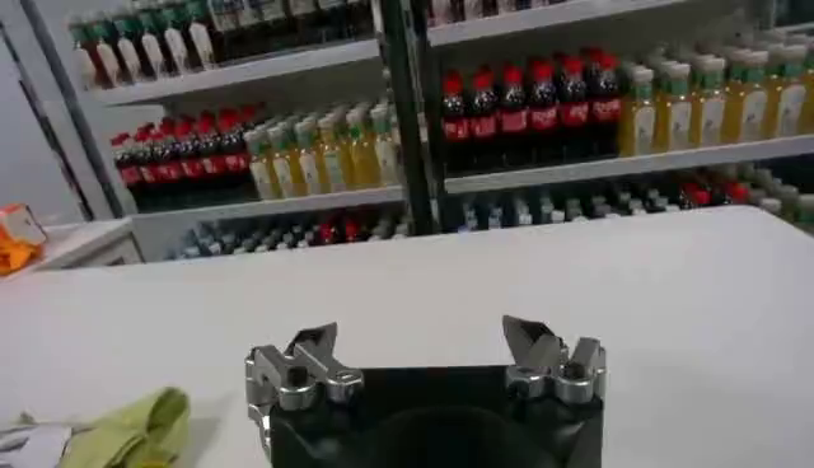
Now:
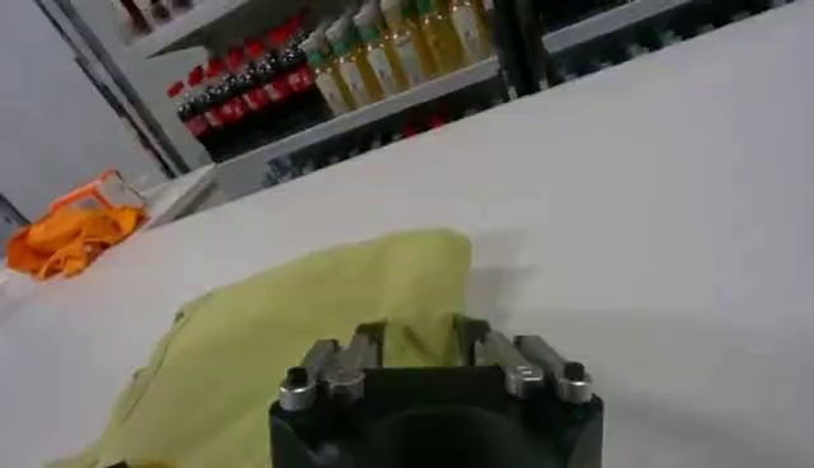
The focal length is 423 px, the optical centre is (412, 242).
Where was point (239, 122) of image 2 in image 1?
[172, 183]
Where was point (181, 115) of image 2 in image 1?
[117, 162]
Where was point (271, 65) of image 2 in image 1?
[214, 143]
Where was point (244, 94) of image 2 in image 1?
[183, 161]
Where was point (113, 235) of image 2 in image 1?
[1, 267]
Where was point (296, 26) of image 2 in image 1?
[248, 116]
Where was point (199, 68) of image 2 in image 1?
[149, 126]
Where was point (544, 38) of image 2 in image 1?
[446, 181]
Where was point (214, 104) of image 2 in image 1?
[152, 162]
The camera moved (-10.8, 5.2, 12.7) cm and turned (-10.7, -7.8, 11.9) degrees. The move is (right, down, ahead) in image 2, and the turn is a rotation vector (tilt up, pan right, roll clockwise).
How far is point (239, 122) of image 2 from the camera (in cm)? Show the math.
Match in image 1: (172, 183)
Lens distortion: small
Corrected for the turn = (172, 183) rotated by (10.7, 7.8, -11.9) degrees = (222, 151)
Parallax in y = 151 − 122 = 29 px
Pixels from centre = 151 − 242 = -91 px
Depth = (focal length × move down − pixels from centre × move ahead) / parallax = (423 × 5.2 − (-91) × 12.7) / 29 = (2199.6 − (-1155.7)) / 29 = 3355.3 / 29 = 115.7 cm
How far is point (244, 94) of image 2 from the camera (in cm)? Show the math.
Match in image 1: (183, 161)
Lens distortion: small
Corrected for the turn = (183, 161) rotated by (10.7, 7.8, -11.9) degrees = (225, 127)
Parallax in y = 127 − 94 = 33 px
Pixels from centre = 127 − 242 = -115 px
Depth = (focal length × move down − pixels from centre × move ahead) / parallax = (423 × 5.2 − (-115) × 12.7) / 33 = (2199.6 − (-1460.5)) / 33 = 3660.1 / 33 = 110.9 cm
